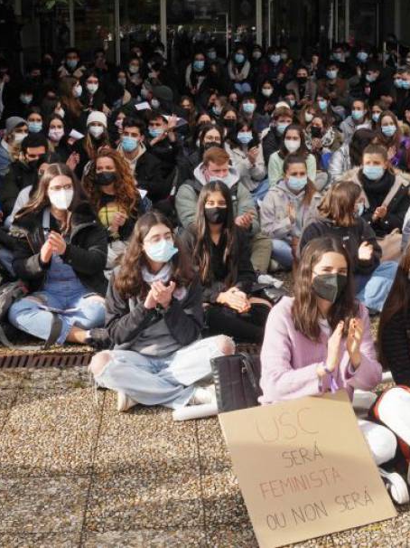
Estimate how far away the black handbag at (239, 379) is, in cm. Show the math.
Endpoints: (236, 352), (236, 410)
True span ≈ 30.0 cm
Span in the image = 410 − 352 = 58 px
Focal length ≈ 990 px
Depth = focal length × true span / span in the image = 990 × 30.0 / 58 = 512.1 cm
